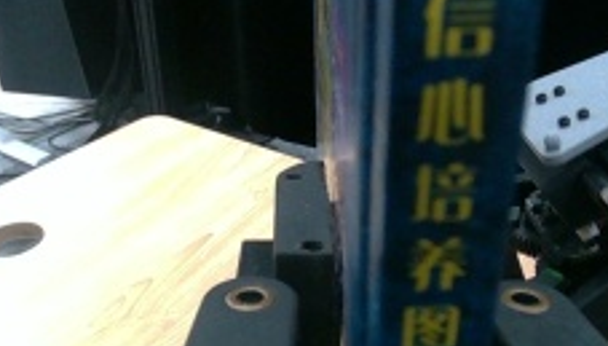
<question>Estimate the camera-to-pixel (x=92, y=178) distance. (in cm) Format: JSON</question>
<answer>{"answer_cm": 57}</answer>
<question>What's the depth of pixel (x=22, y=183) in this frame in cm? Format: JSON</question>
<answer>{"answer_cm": 56}</answer>
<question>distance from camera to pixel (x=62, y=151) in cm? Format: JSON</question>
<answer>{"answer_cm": 189}</answer>
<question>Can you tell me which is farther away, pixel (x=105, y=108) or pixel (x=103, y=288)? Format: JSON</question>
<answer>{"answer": "pixel (x=105, y=108)"}</answer>
